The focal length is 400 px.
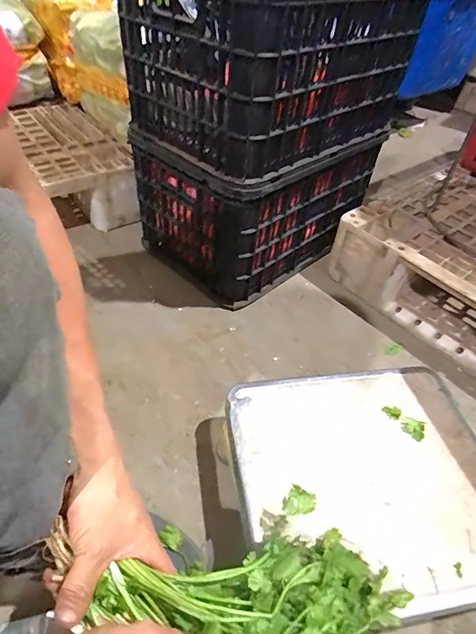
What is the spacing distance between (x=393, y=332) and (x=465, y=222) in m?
0.284

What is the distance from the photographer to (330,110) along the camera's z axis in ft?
2.291

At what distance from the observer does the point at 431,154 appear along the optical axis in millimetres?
1533

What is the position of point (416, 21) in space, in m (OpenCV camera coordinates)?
(0.321, -0.533, 0.723)

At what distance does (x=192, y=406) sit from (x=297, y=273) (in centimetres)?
42.6

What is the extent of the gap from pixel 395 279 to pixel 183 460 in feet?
1.738

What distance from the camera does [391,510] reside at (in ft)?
1.552

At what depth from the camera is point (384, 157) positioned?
5.392 ft

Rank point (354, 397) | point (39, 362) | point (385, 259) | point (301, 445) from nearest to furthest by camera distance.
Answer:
point (39, 362)
point (301, 445)
point (354, 397)
point (385, 259)

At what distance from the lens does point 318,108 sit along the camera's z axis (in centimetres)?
67.3

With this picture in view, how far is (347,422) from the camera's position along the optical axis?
1.809 feet

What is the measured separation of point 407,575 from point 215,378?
395 millimetres

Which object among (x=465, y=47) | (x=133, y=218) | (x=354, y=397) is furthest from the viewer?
(x=465, y=47)

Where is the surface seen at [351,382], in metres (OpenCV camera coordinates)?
(0.169, 0.097, 0.598)

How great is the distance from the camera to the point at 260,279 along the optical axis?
0.828m

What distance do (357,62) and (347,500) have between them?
2.262ft

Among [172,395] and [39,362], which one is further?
[172,395]

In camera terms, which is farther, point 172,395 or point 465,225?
point 465,225

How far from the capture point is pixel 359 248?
829mm

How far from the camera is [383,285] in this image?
0.826m

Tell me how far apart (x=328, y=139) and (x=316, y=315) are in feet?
1.102

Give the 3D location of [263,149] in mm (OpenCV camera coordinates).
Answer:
(40, -258, 618)

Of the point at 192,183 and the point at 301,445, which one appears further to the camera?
the point at 192,183
